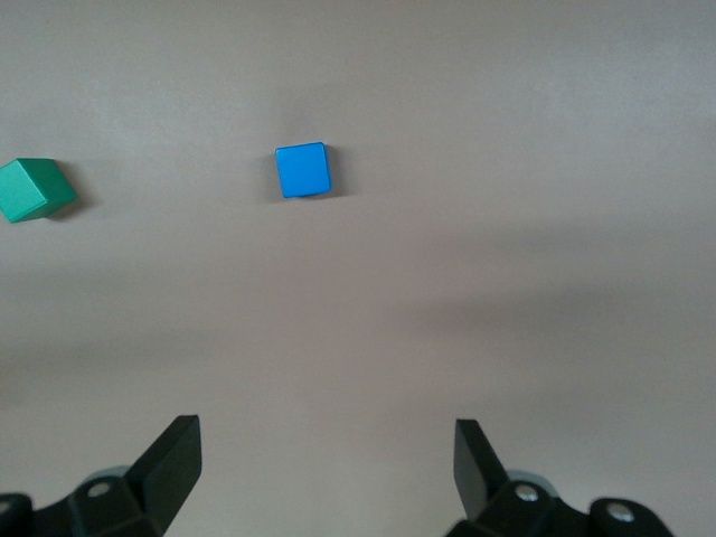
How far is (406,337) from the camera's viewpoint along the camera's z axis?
1.722ft

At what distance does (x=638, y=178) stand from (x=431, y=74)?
26.2 cm

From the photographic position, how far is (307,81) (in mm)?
455

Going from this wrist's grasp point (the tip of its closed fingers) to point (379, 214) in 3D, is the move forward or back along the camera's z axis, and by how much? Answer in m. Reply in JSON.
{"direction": "forward", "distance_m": 0.326}

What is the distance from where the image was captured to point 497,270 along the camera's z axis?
1.664 ft

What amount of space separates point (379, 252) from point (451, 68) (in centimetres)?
21.1

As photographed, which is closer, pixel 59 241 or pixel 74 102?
pixel 74 102

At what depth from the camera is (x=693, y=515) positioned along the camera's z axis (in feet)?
1.953

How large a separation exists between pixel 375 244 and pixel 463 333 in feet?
0.507

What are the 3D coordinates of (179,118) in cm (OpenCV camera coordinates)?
(-19.4, -16.3, 46.1)

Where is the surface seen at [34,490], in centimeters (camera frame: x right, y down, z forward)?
(-42.9, 29.0, 56.5)

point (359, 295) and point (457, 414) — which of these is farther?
point (457, 414)

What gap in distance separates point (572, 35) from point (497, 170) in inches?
6.13

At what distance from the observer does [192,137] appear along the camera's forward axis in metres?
0.466

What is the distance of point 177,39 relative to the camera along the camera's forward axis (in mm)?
443

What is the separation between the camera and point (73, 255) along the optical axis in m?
0.493

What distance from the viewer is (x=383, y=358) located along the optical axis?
0.531 meters

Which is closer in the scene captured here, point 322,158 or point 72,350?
point 322,158

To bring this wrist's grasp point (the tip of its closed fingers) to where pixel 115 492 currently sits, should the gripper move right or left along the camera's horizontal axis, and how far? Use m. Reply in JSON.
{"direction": "left", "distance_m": 0.047}

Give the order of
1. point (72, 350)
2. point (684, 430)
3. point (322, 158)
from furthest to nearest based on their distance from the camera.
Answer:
point (684, 430)
point (72, 350)
point (322, 158)

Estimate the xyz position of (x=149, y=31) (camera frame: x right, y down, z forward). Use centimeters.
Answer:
(-21.8, -24.5, 44.1)

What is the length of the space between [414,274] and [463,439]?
37.8 cm

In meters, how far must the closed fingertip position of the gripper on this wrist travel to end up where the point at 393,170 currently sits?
0.361

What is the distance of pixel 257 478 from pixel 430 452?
0.753ft

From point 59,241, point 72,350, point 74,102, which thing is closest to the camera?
point 74,102

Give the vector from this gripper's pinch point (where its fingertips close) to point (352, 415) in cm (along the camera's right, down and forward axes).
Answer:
(0.1, 12.5, 38.5)

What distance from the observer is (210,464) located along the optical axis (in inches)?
22.11
